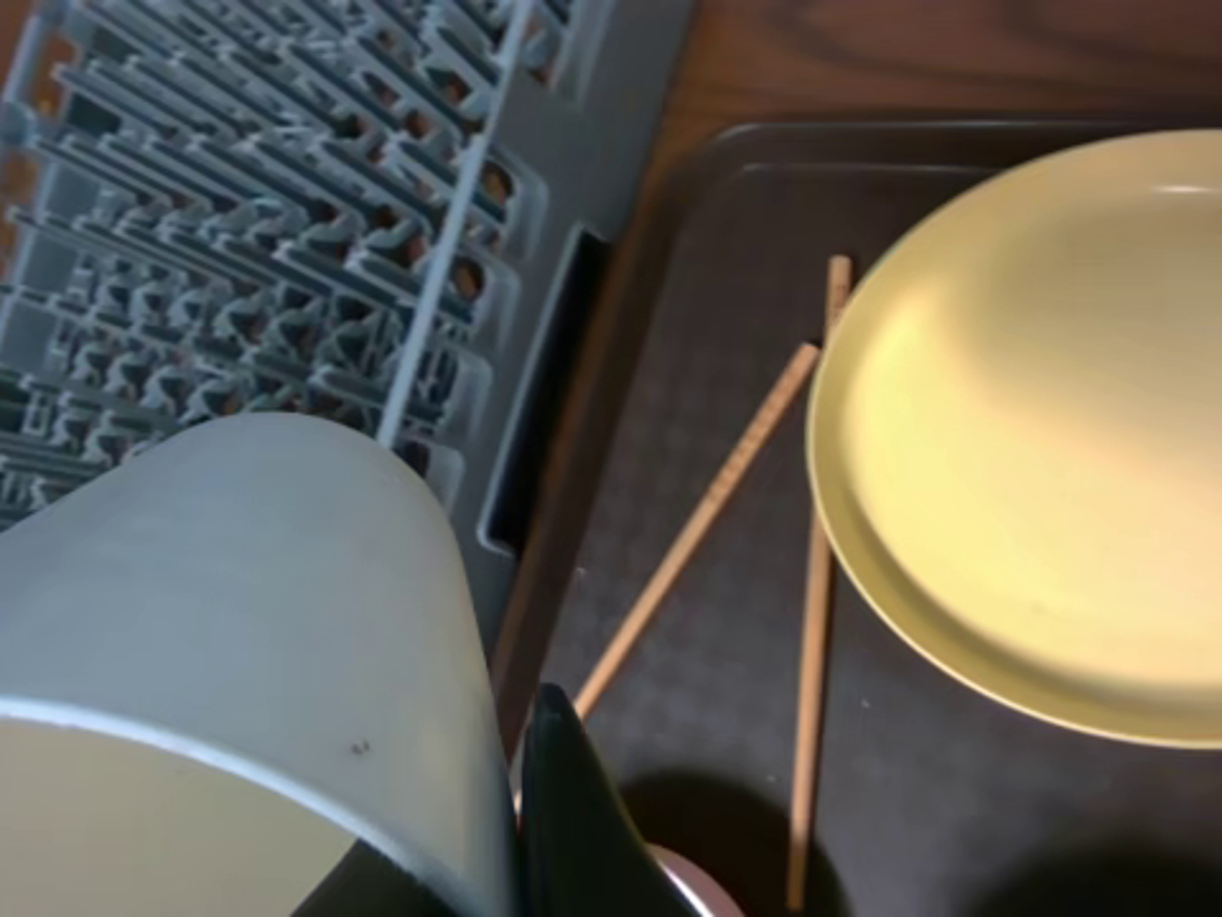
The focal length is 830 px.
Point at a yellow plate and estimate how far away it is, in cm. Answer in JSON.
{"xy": [1062, 403], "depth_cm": 27.1}
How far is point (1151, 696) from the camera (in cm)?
24.2
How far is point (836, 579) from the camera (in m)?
0.30
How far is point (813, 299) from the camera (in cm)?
32.7
